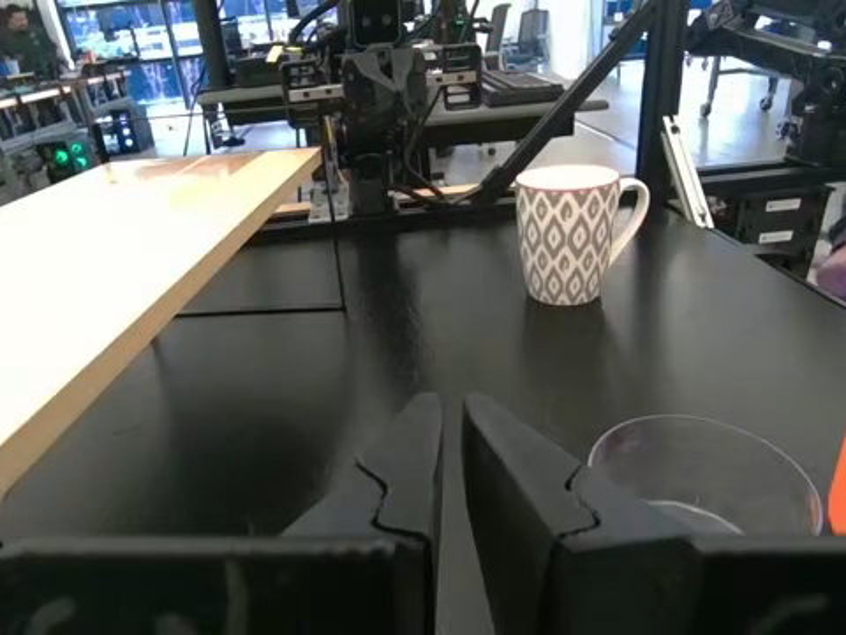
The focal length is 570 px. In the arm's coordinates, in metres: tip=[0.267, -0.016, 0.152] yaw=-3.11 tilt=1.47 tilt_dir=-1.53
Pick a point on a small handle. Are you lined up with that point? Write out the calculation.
Small handle: at (628, 184)
Going straight down, the gripper lands: below the image
Error right in the image: about 0.177 m
Error up in the image: about 0.392 m
Image right, in the arm's axes = (cos(yaw), sin(yaw)) = (cos(-3.11), sin(-3.11)) = (-1.000, -0.032)
Image up, in the arm's axes = (-sin(yaw), cos(yaw)) = (0.032, -1.000)
Move = error right * image right + error up * image up = 0.177 * (-1.000, -0.032) + 0.392 * (0.032, -1.000) = (-0.164, -0.398) m
Target = tip + move = (0.267, -0.016) + (-0.164, -0.398) = (0.103, -0.414) m
Length of the move = sqrt((-0.164)^2 + (-0.398)^2) = 0.430 m
Lined up (within 0.02 m)? 0.430 >= 0.02, so no
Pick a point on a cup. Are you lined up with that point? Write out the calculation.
Cup: at (568, 193)
Going straight down, the gripper lands: below the image
Error right in the image: about 0.116 m
Error up in the image: about 0.352 m
Image right, in the arm's axes = (cos(yaw), sin(yaw)) = (cos(-3.11), sin(-3.11)) = (-1.000, -0.032)
Image up, in the arm's axes = (-sin(yaw), cos(yaw)) = (0.032, -1.000)
Move = error right * image right + error up * image up = 0.116 * (-1.000, -0.032) + 0.352 * (0.032, -1.000) = (-0.105, -0.356) m
Target = tip + move = (0.267, -0.016) + (-0.105, -0.356) = (0.162, -0.372) m
Length of the move = sqrt((-0.105)^2 + (-0.356)^2) = 0.371 m
Lined up (within 0.02 m)? 0.371 >= 0.02, so no
